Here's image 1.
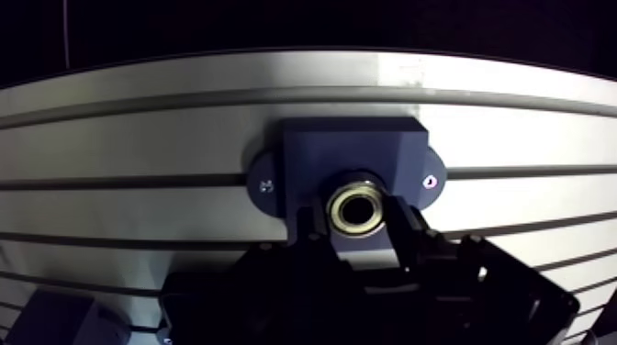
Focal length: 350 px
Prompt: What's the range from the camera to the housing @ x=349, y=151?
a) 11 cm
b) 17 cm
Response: b)

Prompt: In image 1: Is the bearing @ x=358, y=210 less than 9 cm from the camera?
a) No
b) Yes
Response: a)

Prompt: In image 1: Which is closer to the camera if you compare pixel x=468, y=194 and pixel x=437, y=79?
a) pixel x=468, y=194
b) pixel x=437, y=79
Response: b)

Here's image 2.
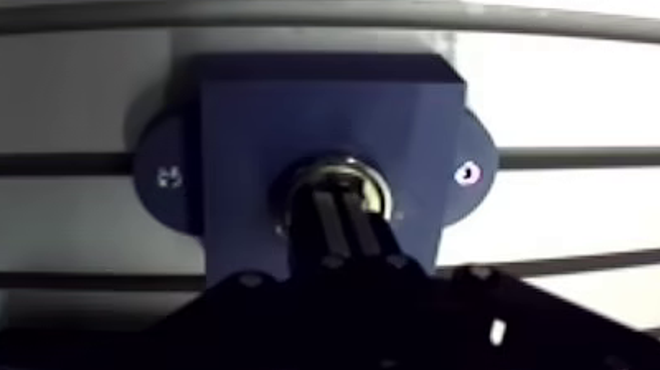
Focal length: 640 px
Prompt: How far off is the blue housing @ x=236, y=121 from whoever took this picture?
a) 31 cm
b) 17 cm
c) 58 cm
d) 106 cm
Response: b)

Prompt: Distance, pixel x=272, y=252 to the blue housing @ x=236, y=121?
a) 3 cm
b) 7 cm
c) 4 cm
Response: c)

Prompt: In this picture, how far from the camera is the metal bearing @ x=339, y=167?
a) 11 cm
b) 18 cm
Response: b)

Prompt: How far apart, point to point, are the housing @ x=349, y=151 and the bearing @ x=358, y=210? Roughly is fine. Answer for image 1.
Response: 3 cm

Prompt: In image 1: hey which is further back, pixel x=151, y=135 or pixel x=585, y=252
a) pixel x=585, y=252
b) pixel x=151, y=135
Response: a)

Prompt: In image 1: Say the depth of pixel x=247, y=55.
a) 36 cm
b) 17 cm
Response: b)

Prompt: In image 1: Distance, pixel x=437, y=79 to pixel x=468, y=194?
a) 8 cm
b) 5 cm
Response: a)

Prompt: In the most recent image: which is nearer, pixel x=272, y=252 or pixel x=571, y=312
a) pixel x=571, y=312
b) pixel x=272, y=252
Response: a)

